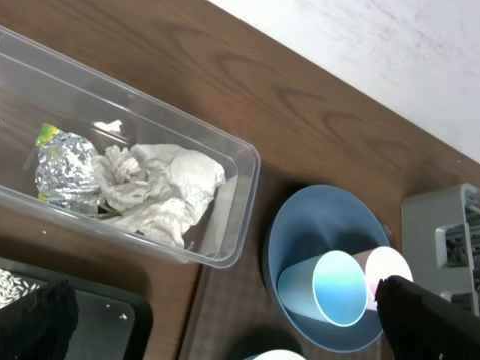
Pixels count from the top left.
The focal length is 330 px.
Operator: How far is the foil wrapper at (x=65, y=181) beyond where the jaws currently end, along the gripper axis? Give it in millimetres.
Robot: 218 millimetres
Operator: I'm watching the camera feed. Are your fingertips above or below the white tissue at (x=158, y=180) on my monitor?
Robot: below
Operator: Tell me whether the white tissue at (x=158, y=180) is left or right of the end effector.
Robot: left
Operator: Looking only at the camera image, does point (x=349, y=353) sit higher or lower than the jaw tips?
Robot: lower
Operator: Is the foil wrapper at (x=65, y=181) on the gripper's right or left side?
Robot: left
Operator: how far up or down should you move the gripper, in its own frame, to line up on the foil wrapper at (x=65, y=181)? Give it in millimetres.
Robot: 71 millimetres down
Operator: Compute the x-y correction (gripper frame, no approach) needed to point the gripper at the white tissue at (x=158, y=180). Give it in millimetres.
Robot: 72 millimetres to the left, then 84 millimetres down
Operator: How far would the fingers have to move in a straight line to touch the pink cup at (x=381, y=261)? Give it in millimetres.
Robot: 351 millimetres
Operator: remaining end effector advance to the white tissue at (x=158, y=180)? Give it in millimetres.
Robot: 247 millimetres
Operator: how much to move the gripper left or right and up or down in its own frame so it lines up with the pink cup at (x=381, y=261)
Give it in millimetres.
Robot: 186 millimetres to the right, then 185 millimetres down
